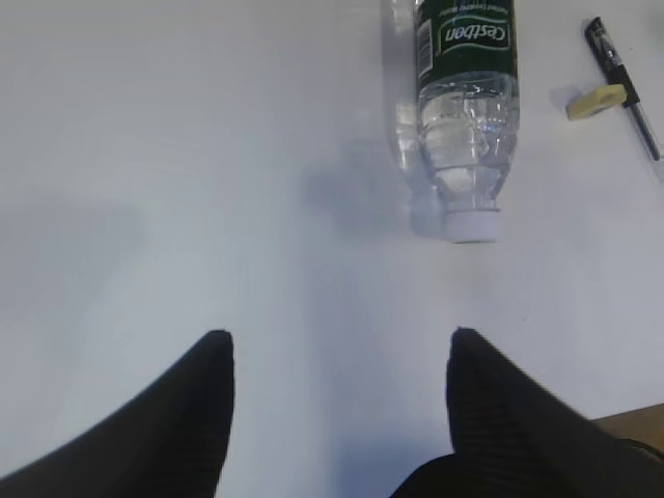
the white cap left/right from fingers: 0.077 m right
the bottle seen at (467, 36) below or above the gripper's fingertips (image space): above
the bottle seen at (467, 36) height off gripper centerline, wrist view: 0.072 m up
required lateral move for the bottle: right
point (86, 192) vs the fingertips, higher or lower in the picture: higher
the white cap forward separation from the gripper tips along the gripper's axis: 0.186 m
